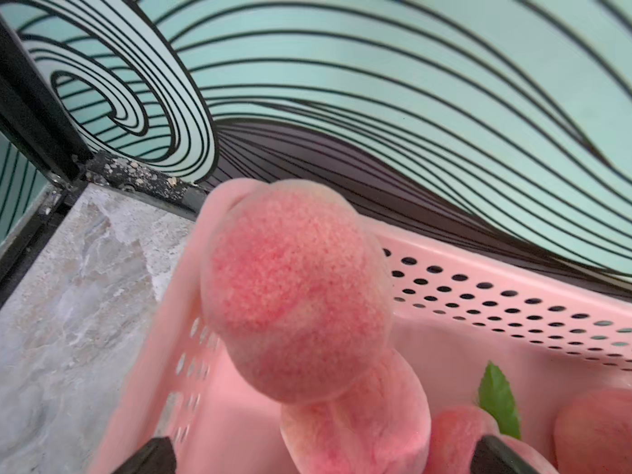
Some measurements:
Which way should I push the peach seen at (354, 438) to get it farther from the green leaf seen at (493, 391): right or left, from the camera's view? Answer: left
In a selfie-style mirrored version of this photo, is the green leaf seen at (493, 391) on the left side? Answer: yes
